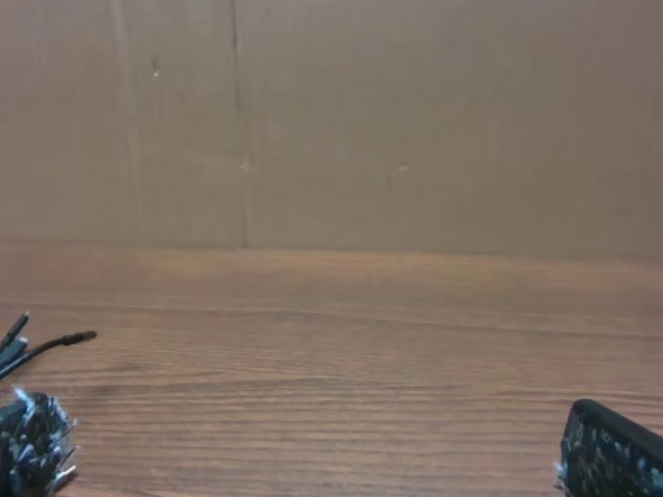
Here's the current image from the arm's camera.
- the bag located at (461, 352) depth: Can't see any bag.
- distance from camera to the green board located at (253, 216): Not in view.
